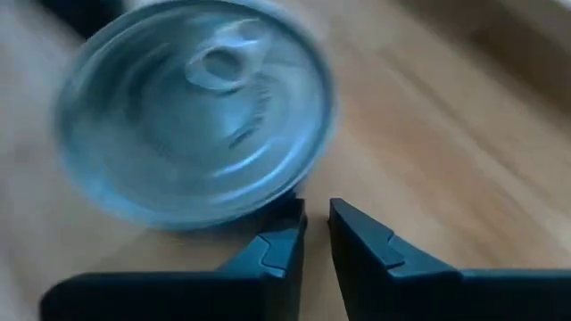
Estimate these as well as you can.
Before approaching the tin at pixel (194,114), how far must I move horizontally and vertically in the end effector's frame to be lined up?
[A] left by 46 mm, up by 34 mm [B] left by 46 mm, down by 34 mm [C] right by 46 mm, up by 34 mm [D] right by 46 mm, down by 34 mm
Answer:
[A]
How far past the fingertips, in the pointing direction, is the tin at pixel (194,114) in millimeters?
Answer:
10 mm
